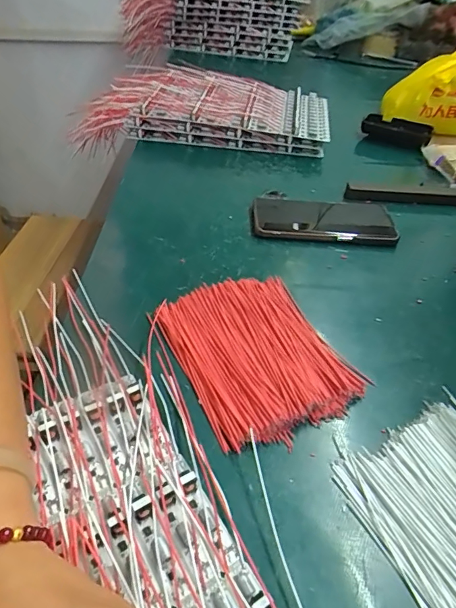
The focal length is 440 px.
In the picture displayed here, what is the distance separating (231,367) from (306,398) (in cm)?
6.0

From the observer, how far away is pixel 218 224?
51.3 cm

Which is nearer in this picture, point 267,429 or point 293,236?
point 267,429

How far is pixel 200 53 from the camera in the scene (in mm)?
1045

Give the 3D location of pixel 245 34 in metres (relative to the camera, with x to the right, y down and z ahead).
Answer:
(0.041, -0.614, 1.006)

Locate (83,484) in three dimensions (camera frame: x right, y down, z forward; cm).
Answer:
(-8.8, 11.1, 26.9)

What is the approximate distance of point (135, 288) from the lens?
0.41m

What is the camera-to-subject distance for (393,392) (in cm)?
34.6

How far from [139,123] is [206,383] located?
1.587 ft

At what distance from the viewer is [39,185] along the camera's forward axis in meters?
1.65

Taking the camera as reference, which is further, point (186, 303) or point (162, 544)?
point (186, 303)

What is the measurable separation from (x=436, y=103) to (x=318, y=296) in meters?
0.46

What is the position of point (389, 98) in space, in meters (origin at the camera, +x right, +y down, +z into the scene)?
(0.265, -0.337, 0.725)

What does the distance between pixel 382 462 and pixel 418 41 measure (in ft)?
3.29

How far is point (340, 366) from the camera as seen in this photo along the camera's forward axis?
0.34 meters

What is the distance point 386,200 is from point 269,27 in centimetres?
67.5

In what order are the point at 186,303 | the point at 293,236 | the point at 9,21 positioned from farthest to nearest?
the point at 9,21
the point at 293,236
the point at 186,303

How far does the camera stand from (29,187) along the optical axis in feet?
5.46

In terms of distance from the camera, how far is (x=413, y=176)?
2.067 feet

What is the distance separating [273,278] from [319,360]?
0.11 metres

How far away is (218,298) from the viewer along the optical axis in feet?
1.27

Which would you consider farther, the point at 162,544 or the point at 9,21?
the point at 9,21

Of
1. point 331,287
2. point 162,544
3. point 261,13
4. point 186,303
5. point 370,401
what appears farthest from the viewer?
point 261,13
